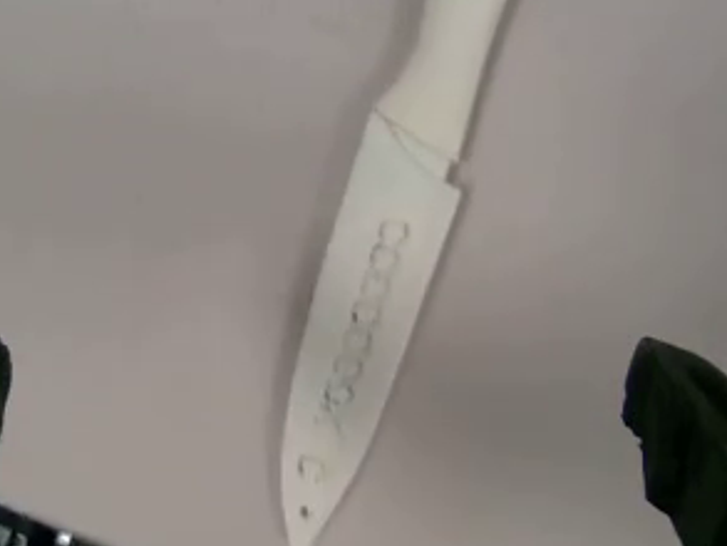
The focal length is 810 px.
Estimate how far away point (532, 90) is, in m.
0.181
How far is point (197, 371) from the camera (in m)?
0.203
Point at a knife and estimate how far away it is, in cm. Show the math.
Position in the image: (400, 204)
Opposite edges: (336, 220), (440, 252)
Apparent size = √((440 - 336)² + (252 - 220)²) = 109 px
Real size ≈ 2.5 cm
Depth = focal length · real size / apparent size = 810 · 2.5 / 109 = 18.6 cm
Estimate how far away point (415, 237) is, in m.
0.187
